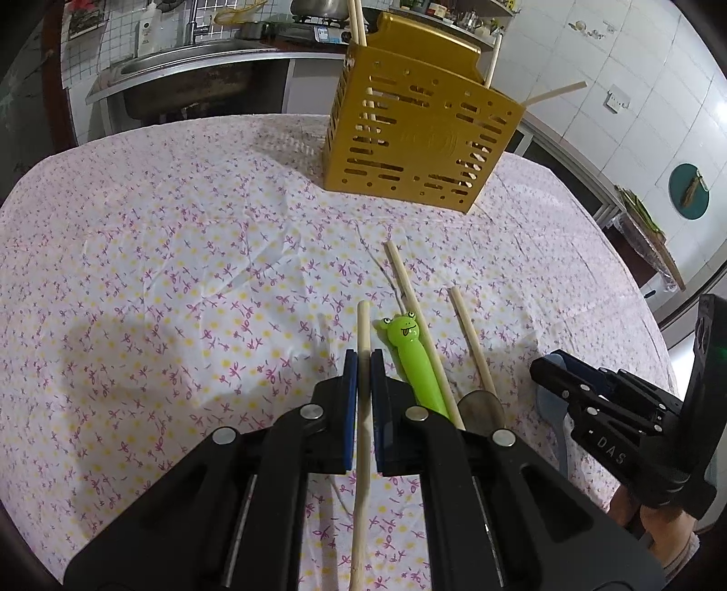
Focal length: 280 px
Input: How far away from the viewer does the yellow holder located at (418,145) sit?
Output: I'd say 20.9 centimetres.
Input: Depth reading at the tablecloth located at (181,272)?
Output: 15.3 centimetres or so.
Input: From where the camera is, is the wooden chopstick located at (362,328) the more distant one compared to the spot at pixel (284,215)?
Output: no
